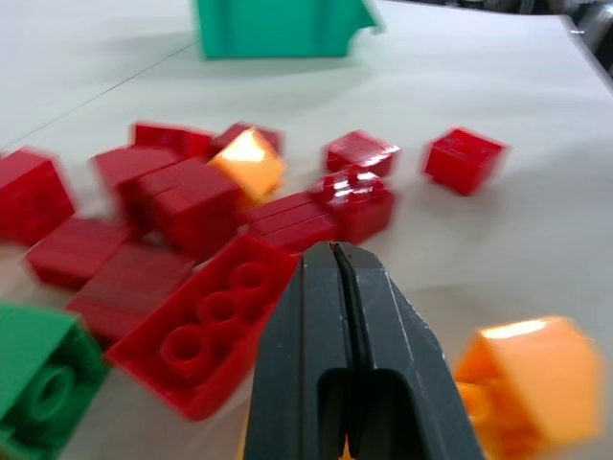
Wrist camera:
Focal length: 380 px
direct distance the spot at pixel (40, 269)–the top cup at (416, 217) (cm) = Not in frame
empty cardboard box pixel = Not in view
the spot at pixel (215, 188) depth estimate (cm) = 15.3
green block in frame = YES
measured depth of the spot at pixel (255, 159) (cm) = 18.6
